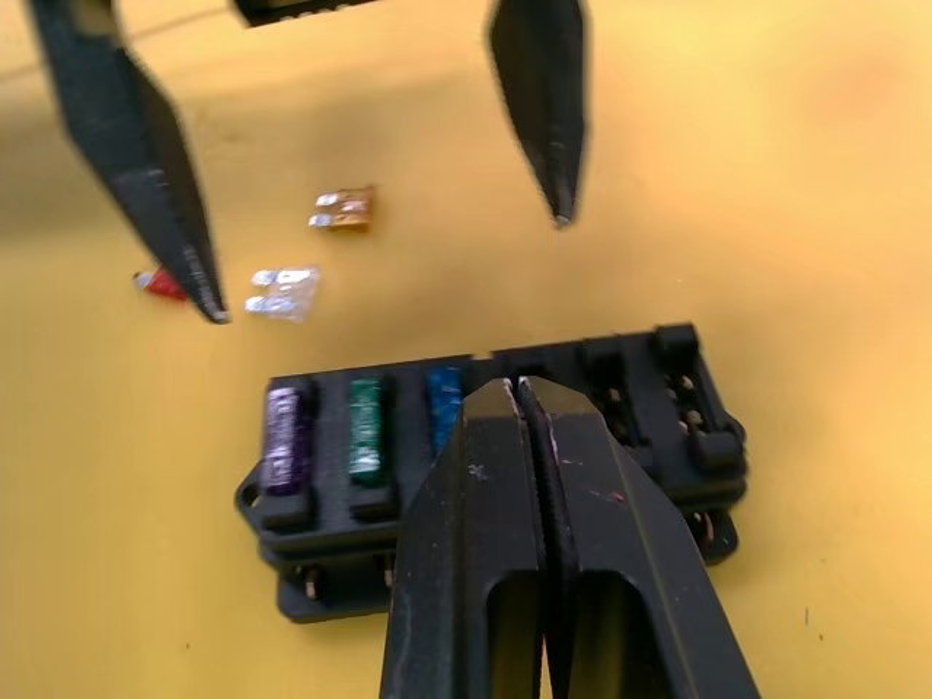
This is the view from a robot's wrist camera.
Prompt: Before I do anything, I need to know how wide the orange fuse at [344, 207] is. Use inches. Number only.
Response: 0.7

